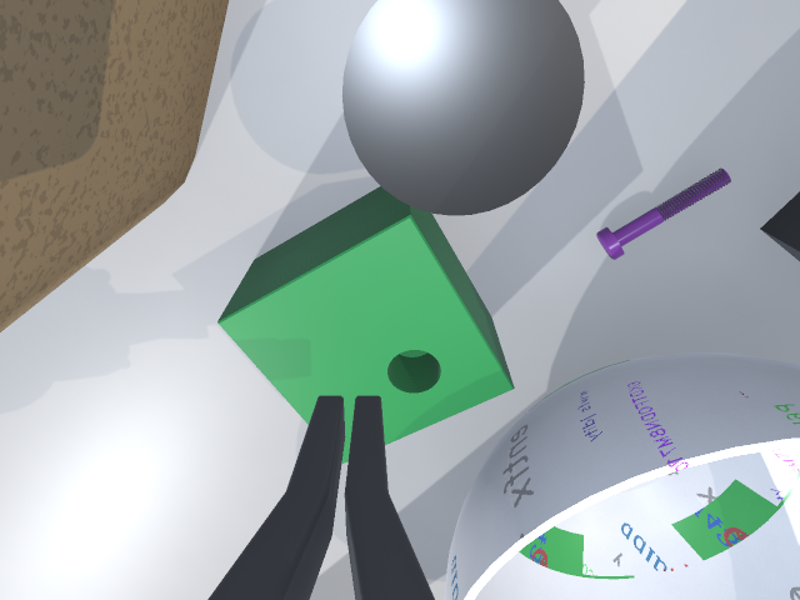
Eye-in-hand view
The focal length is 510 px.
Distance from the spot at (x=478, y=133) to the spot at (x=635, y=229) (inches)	3.6
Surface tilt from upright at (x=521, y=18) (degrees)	90
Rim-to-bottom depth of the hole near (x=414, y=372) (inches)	0.8
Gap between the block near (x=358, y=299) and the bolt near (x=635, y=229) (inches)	1.8
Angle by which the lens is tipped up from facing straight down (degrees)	29
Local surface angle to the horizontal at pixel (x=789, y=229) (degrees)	90
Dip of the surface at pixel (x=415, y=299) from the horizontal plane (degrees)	0
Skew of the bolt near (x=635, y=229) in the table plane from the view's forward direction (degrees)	55
